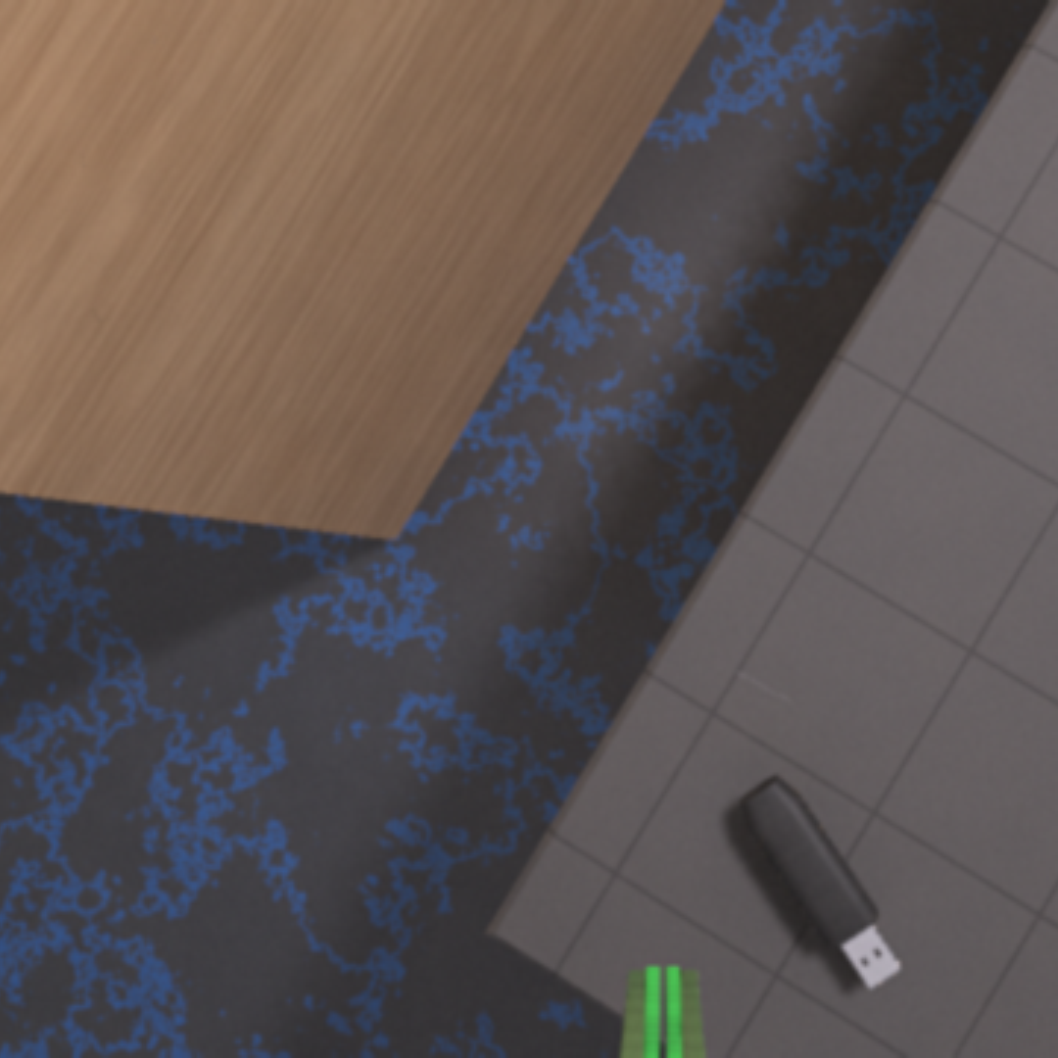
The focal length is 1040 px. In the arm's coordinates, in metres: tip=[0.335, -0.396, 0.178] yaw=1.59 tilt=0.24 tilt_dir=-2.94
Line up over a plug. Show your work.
Plug: pixel (818, 877)
Where the gripper would land: (681, 827)
Error right in the image ~ 0.031 m
Error up in the image ~ -0.009 m
Image right, in the arm's axes = (cos(yaw), sin(yaw)) = (cos(1.59), sin(1.59)) = (-0.019, 1.000)
Image up, in the arm's axes = (-sin(yaw), cos(yaw)) = (-1.000, -0.019)
Move = error right * image right + error up * image up = 0.031 * (-0.019, 1.000) + (-0.009) * (-1.000, -0.019) = (0.008, 0.031) m
Target = tip + move = (0.335, -0.396) + (0.008, 0.031) = (0.343, -0.365) m
Length of the move = sqrt(0.008**2 + 0.031**2) = 0.032 m
Already lined up (within 0.02 m)? 0.032 >= 0.02, so no
